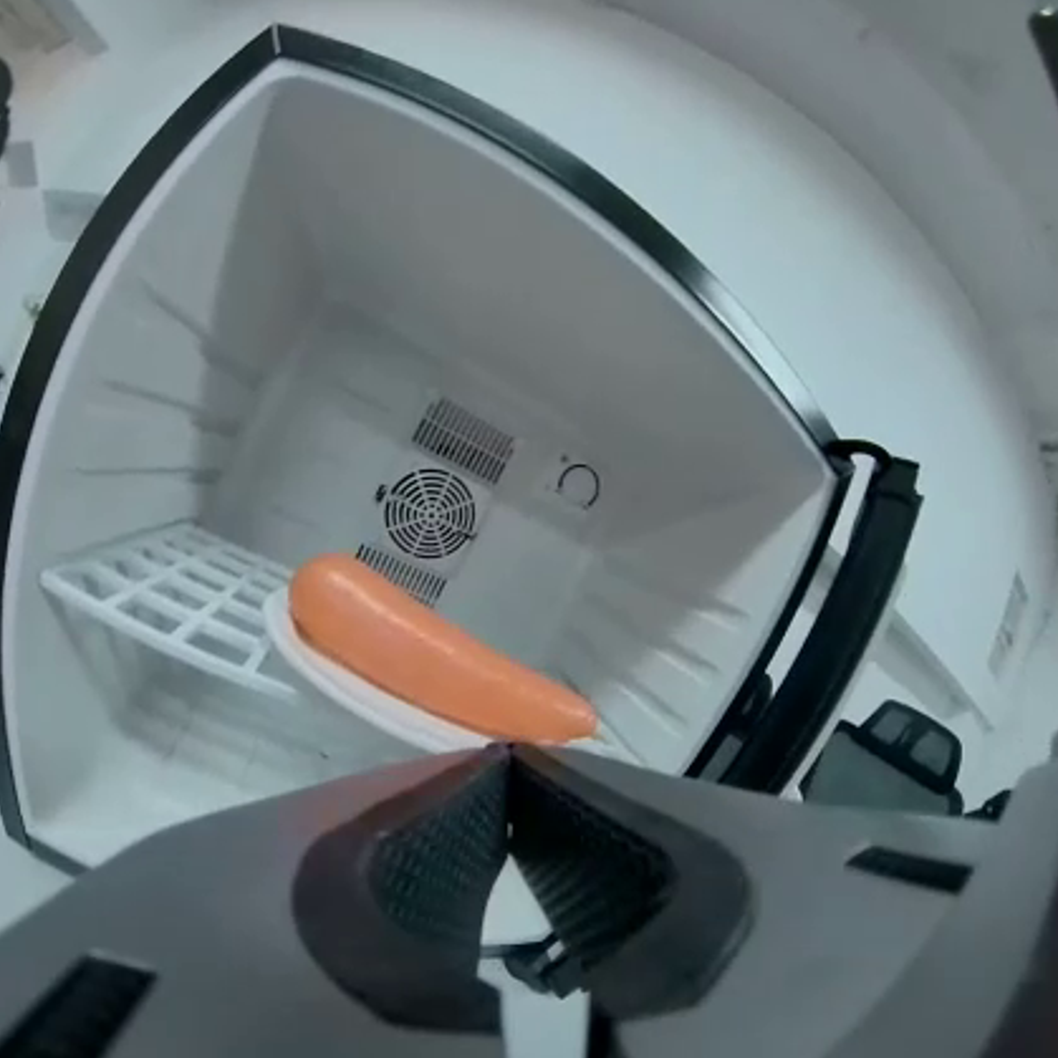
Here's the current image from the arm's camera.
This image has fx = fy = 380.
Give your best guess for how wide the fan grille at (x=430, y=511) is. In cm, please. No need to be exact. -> 8 cm
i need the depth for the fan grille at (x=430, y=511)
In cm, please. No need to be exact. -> 34 cm
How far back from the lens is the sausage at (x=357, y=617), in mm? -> 170 mm
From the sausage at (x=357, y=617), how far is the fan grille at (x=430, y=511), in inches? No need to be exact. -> 7 in
